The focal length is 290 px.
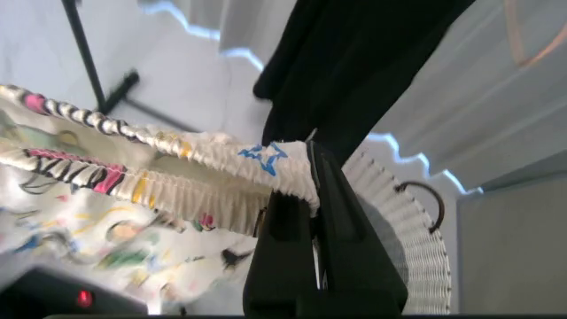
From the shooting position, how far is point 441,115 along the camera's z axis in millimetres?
1212

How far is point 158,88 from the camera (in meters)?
1.146

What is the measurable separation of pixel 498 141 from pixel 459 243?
0.510 metres

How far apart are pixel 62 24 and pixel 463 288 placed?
6.566 feet

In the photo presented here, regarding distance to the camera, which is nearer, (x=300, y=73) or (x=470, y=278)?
(x=300, y=73)

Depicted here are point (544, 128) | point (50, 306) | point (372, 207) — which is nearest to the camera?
point (50, 306)

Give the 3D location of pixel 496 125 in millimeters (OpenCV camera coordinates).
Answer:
(883, -136, 1145)

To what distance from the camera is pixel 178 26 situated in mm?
1302

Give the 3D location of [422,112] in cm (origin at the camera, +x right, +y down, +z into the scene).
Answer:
(62.6, -20.6, 125.0)

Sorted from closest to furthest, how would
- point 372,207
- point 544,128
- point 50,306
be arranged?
point 50,306 → point 372,207 → point 544,128

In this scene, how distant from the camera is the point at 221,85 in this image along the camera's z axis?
1252 mm

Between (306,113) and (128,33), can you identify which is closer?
(306,113)

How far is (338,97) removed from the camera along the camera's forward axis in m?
0.516

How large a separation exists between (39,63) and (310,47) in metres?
1.061

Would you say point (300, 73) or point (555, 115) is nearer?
point (300, 73)

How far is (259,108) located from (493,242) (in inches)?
46.74

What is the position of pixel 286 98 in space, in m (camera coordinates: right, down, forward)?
(0.014, -0.134, 0.640)

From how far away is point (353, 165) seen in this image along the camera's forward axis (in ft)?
2.651

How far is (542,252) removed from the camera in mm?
1057

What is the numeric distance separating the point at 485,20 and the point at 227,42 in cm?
99.1

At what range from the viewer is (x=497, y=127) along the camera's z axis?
3.773 feet

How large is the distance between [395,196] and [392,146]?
2.449ft

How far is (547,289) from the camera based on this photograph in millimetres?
989
